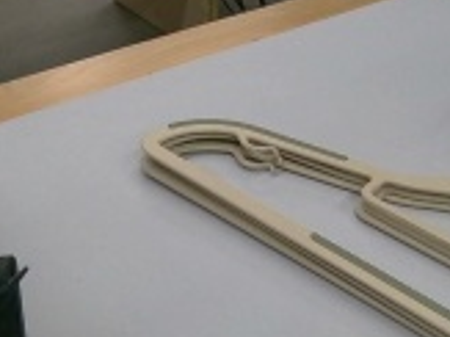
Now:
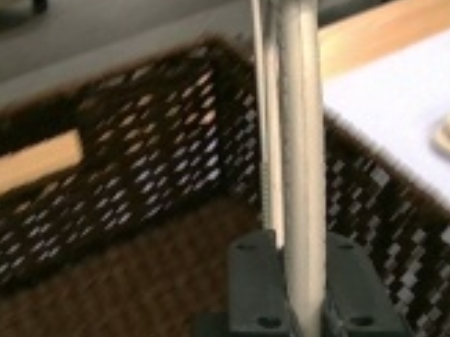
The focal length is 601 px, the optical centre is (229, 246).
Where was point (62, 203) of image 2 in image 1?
out of view
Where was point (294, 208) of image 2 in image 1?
moved
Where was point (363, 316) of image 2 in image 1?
on the gripper
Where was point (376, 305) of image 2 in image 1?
on the gripper
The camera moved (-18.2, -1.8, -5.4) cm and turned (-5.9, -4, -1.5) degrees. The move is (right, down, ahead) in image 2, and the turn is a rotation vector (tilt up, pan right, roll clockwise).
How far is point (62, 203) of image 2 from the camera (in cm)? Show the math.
In image 1: out of view, so can't triangulate
Depth by eye: about 34.7 cm
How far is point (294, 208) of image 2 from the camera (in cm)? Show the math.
In image 1: it moved, so can't triangulate
Depth by eye: about 8.6 cm
